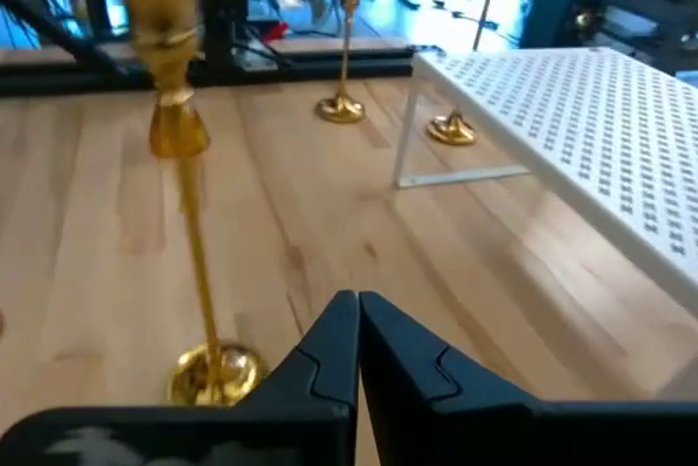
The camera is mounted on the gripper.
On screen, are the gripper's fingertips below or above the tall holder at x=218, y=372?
Above.
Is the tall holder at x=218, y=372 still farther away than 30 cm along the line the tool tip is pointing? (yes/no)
No.
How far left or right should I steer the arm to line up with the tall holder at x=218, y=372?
Left: 7.6 cm.
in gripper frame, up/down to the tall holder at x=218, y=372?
Down: 11.5 cm.
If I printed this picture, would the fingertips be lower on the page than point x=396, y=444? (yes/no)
No.
